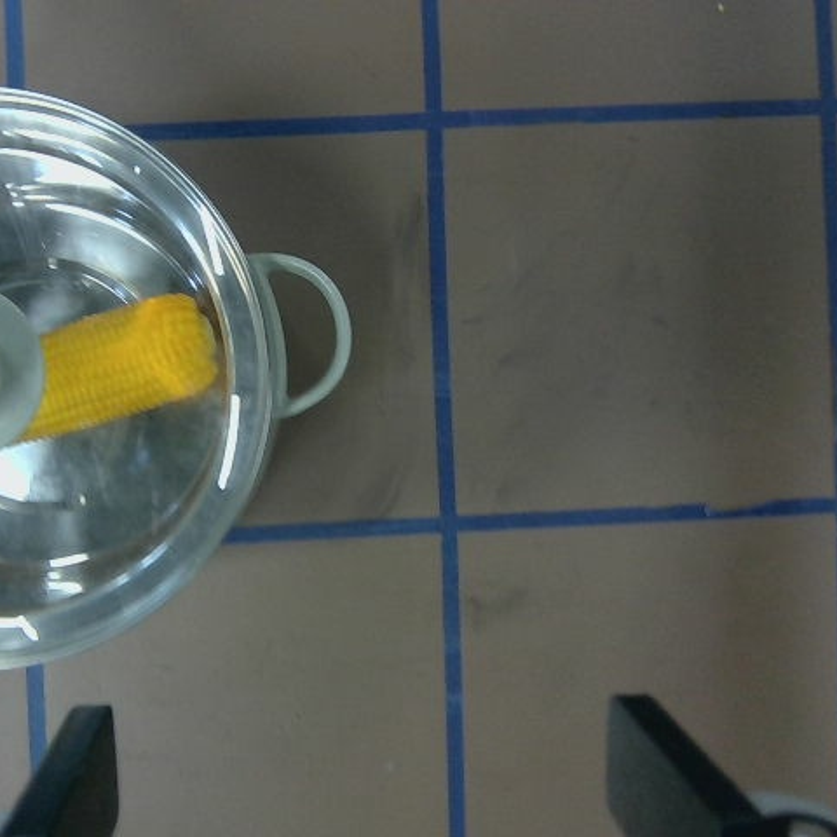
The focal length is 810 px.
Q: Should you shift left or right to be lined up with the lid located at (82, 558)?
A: Going by the photo, left.
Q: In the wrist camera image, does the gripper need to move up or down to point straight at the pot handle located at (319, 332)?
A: That's a move up.
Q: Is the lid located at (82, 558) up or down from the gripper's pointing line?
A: It's down in the gripper's frame.
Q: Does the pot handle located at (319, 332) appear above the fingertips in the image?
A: Yes.
